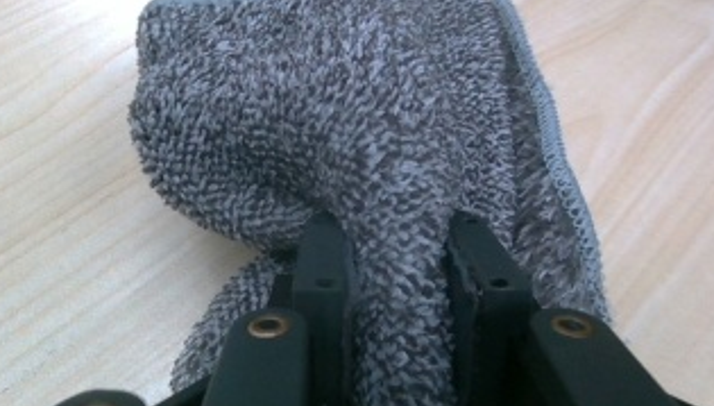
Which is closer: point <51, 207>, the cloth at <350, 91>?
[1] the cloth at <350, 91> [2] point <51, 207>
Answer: 1
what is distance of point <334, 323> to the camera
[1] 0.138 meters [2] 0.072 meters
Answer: 2
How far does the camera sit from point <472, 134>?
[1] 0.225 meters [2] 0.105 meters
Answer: 2
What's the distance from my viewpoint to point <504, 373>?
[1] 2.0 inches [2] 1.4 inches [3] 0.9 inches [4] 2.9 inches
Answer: 4
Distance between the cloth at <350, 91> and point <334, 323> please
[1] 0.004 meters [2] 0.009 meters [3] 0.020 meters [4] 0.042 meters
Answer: 4
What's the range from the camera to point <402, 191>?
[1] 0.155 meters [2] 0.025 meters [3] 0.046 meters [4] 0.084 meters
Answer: 4
